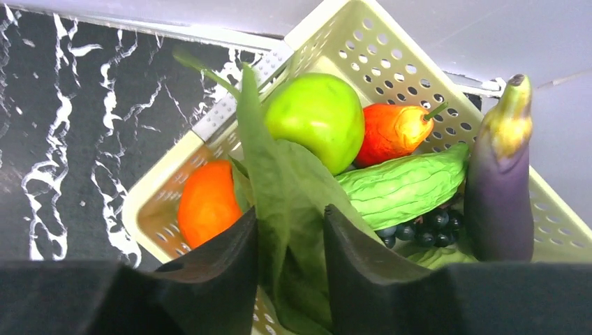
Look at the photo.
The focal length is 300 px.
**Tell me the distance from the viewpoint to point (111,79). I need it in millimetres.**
Roughly 246 millimetres

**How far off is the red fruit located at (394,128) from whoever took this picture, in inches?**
Roughly 8.3 inches

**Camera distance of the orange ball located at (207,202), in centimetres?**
Roughly 18.2 centimetres

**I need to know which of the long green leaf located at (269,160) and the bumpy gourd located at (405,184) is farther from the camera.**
The bumpy gourd

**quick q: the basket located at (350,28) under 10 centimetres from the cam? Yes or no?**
No

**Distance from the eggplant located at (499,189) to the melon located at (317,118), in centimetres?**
Roughly 12.4 centimetres

